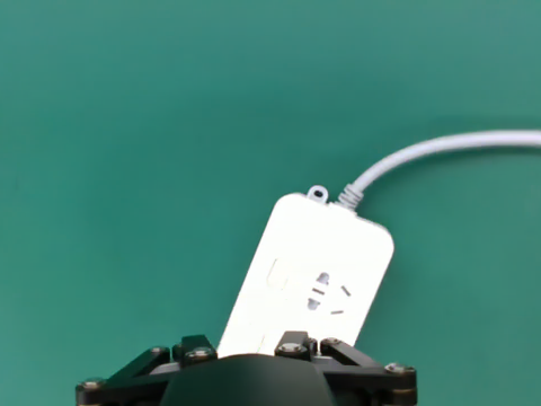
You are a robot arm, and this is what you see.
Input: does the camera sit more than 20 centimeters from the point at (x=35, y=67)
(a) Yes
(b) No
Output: (a) Yes
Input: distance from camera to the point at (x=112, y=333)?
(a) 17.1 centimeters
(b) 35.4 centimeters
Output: (b) 35.4 centimeters
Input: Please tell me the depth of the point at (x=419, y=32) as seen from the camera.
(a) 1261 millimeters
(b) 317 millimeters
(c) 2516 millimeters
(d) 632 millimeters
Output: (b) 317 millimeters
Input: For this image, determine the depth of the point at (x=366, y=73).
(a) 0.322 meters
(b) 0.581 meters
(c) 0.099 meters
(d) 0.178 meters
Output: (a) 0.322 meters
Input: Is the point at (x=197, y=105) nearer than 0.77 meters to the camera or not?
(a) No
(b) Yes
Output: (b) Yes
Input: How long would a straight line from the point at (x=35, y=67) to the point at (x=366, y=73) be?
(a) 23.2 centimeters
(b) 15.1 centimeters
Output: (a) 23.2 centimeters
